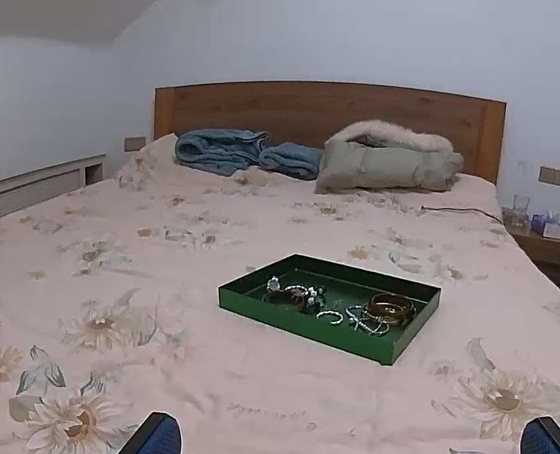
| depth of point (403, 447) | 32.7 cm |
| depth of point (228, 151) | 177.8 cm |
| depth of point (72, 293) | 66.9 cm |
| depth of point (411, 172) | 143.5 cm |
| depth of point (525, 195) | 178.5 cm |
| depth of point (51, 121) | 198.3 cm |
